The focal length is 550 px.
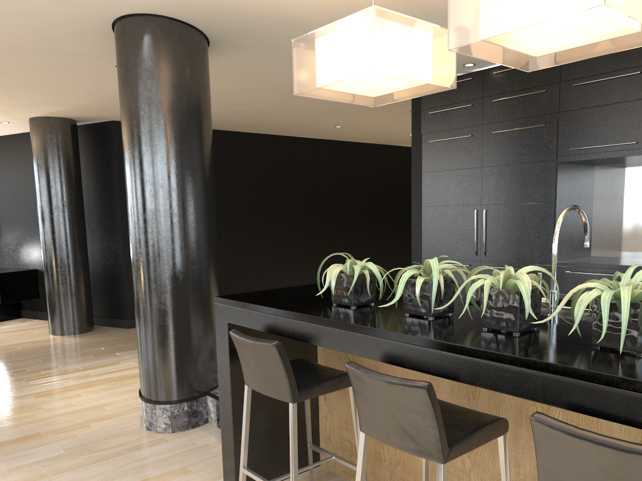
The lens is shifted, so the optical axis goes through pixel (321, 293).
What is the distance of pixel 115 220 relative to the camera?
24.1 feet

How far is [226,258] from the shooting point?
838 cm

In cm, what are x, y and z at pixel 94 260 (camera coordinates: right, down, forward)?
(-311, -45, 762)

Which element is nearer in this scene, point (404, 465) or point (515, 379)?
point (515, 379)

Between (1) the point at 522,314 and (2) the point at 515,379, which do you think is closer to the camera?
(2) the point at 515,379

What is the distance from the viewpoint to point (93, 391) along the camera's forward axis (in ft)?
15.7

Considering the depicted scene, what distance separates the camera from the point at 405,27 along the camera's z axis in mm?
2329

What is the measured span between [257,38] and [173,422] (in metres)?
2.78

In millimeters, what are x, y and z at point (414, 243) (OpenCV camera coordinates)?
(986, -528, 5823)

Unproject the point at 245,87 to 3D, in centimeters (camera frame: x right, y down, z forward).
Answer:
(-75, -205, 551)

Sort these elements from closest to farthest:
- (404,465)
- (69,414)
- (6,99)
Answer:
(404,465), (69,414), (6,99)

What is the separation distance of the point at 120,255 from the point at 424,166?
13.8 feet

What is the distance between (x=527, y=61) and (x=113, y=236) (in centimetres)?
627

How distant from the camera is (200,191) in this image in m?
3.83

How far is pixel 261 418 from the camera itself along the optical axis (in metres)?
2.96

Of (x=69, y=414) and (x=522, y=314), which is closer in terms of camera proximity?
(x=522, y=314)

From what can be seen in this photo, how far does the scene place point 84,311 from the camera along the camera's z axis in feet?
23.8

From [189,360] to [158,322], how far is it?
1.13ft

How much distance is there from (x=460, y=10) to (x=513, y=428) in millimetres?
1592

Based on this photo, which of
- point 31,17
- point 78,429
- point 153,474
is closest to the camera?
point 153,474

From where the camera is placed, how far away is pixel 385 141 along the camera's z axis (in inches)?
393

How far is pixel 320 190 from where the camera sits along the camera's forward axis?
31.0 feet

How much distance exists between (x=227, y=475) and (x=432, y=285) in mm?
1627
